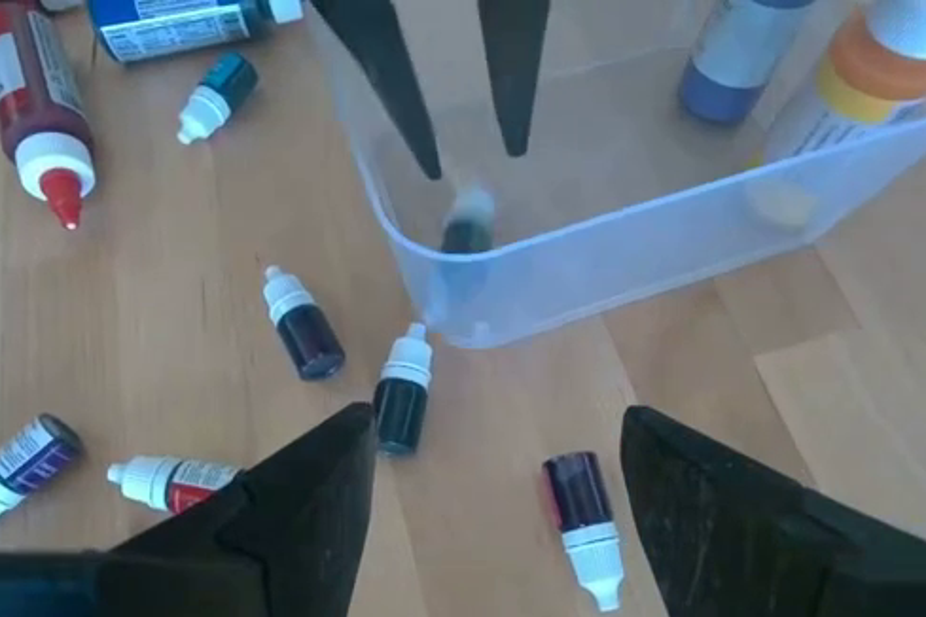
In the camera image, which side of the gripper is the blue bottle seen at (750,27) on: left or right?

right

Taking the white cap seen at (923,29) as the reference, is the small teal bottle seen at (224,88) closer or farther from the camera's point of view?

farther

How should the gripper move sideways to get away from the small teal bottle seen at (224,88): to the left or to the right?

right

On which side of the gripper does the white cap seen at (923,29) appear in the picture, right or left?

right

Which vertical direction in the frame moves the gripper toward the white cap seen at (923,29)?

up

Should the gripper move up or down in the image if it needs to get away from the small teal bottle seen at (224,88)?

down

Would moving the gripper ahead by 70 millimetres leave its fingertips short of the blue bottle seen at (750,27)? (yes/no)

yes

